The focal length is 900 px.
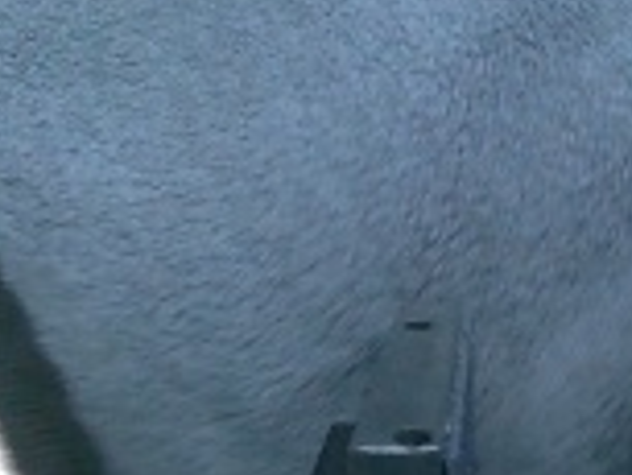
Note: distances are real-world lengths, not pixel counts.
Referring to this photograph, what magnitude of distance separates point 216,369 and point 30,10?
7.0 centimetres

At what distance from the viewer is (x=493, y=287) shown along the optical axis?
0.11m

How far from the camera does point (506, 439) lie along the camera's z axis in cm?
9.9

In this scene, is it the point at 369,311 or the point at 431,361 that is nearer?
the point at 431,361

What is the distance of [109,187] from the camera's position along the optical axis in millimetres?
131

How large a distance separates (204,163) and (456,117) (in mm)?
37

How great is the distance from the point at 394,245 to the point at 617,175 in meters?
0.03

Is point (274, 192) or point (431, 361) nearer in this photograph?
point (431, 361)

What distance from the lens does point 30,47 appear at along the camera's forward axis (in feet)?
0.48

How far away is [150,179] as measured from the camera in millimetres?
132

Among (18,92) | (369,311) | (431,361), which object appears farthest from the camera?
(18,92)

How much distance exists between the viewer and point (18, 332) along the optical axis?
0.12 meters

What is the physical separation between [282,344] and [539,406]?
33mm

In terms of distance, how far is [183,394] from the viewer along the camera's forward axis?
11.1 cm

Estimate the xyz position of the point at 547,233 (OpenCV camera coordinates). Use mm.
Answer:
(31, -1, 118)

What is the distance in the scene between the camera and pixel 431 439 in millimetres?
73

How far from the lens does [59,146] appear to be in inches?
5.36

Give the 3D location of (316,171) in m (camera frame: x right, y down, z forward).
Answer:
(0.001, -0.009, 0.131)

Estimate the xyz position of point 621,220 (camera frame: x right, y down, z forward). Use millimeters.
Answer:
(42, -2, 118)

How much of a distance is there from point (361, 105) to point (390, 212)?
21 mm

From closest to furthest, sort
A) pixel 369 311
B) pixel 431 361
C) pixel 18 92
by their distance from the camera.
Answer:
pixel 431 361 → pixel 369 311 → pixel 18 92

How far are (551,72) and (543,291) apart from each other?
0.04 m
